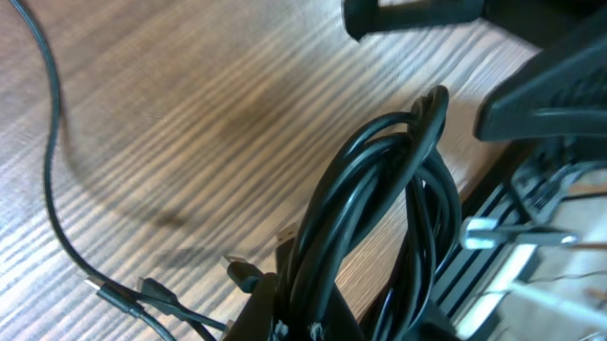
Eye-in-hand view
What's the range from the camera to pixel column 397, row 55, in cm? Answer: ~27.3 centimeters
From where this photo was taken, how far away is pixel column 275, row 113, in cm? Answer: ~23.6 centimeters
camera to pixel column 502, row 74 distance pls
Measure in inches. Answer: ~12.8 inches
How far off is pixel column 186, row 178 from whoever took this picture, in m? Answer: ~0.215 meters
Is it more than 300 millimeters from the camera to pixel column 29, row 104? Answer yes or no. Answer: No
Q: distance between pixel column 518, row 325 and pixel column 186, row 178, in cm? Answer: ~190.3 centimeters
